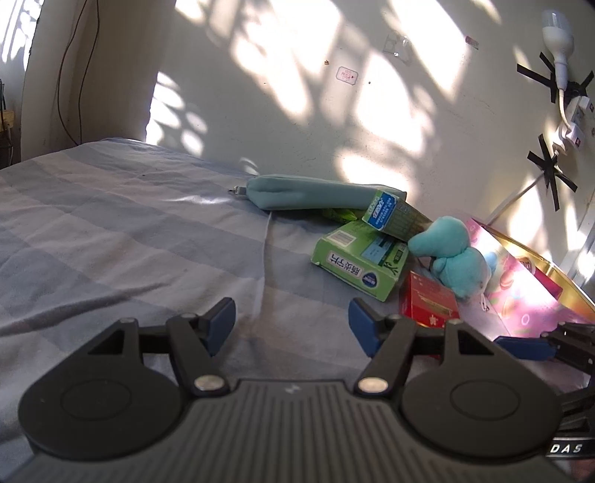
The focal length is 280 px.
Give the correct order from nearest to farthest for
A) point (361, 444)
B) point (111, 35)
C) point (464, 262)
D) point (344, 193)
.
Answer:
point (361, 444), point (464, 262), point (344, 193), point (111, 35)

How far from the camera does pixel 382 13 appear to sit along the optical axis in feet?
1.086

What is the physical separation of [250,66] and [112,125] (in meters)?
0.313

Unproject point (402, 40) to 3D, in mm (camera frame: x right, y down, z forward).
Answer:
(188, -334, 350)

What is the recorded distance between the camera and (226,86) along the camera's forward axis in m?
0.417

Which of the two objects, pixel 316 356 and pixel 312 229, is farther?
pixel 312 229

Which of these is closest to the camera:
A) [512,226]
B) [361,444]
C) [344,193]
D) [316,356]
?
[361,444]

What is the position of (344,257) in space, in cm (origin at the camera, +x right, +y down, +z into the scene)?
(4.7, 1.6, 24.2)

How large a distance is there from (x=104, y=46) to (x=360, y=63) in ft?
1.687

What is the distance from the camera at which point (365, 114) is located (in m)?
0.423

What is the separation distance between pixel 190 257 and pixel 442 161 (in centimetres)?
45.4

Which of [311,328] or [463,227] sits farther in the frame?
[463,227]

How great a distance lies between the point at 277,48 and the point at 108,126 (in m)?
0.375

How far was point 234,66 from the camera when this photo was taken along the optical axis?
0.400 meters

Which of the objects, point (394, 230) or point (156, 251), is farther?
point (394, 230)

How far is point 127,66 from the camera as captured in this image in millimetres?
396

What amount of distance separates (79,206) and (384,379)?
29.6 cm

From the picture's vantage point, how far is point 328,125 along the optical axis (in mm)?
438

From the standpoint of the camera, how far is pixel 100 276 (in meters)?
0.161

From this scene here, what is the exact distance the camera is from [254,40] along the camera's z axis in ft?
1.232

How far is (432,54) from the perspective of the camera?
35.4 cm

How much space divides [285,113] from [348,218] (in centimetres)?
22.2

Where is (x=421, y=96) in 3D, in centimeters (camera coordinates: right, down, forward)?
(22.5, -24.5, 39.4)
